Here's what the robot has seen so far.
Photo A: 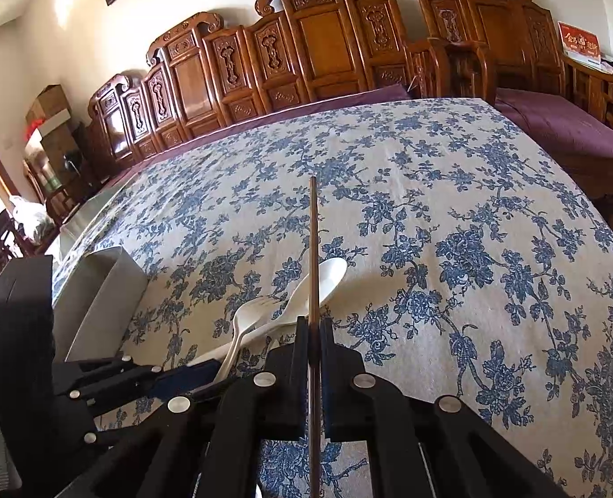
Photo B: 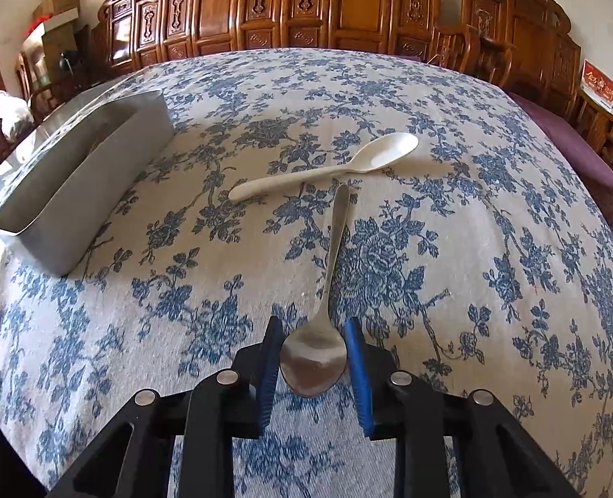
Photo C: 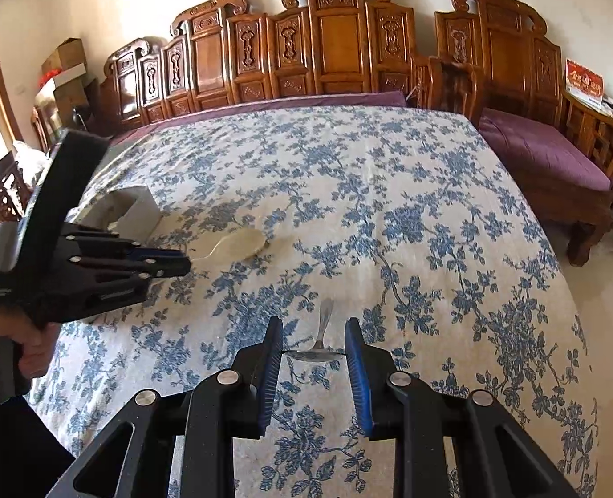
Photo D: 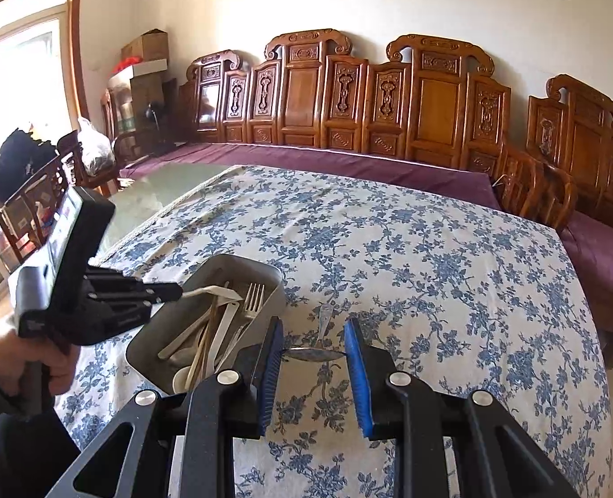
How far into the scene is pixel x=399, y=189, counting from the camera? Approx. 65.9 cm.
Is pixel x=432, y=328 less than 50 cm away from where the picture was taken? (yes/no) Yes.
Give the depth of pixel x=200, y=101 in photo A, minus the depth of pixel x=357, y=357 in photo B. 111.3 cm.
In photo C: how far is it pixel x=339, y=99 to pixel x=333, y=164 Approx. 83.4 cm.
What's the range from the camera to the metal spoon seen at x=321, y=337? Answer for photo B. Approx. 12.3 cm.
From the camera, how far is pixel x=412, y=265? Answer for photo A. Approx. 20.6 cm.
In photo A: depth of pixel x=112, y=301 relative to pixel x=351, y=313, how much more Approx. 4.2 cm.
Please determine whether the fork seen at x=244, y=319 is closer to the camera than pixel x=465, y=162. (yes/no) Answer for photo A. Yes.
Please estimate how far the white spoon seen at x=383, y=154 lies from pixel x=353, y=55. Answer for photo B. Approx. 45.4 cm.
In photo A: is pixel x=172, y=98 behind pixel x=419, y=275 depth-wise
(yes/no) Yes.
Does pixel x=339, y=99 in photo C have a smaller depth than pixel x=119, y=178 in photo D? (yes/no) Yes.
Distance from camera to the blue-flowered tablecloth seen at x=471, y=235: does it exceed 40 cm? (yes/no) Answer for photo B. No.
